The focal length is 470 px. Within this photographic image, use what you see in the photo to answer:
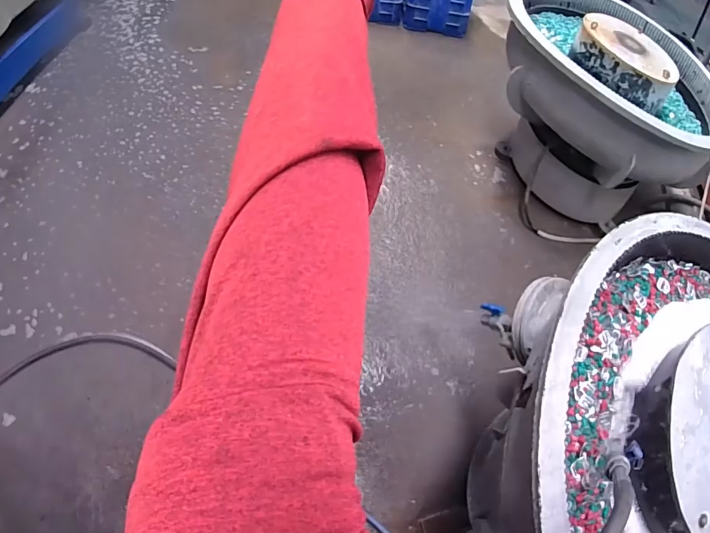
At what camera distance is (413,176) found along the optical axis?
6.592ft

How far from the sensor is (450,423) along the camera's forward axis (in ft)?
4.92

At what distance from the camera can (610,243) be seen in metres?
0.80

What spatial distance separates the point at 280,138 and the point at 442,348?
4.874 ft

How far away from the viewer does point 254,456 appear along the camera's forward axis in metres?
0.12

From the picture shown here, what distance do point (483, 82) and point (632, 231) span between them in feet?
6.56

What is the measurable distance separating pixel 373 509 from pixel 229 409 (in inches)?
54.75

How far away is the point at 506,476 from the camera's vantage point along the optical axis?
749 mm

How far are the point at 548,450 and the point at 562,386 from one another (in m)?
0.10

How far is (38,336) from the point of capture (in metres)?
1.45

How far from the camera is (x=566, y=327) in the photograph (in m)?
0.69

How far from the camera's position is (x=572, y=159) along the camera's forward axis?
5.597 feet

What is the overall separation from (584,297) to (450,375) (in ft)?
2.97

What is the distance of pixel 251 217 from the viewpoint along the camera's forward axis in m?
0.20

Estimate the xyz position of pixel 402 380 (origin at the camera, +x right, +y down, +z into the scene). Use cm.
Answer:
(17.2, 39.0, 156.4)

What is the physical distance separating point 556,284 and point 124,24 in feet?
10.41

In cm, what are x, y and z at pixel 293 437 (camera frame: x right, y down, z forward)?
(-1.7, 5.2, 13.3)

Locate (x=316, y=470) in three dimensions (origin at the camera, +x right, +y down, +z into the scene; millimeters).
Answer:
(-10, 62, 131)
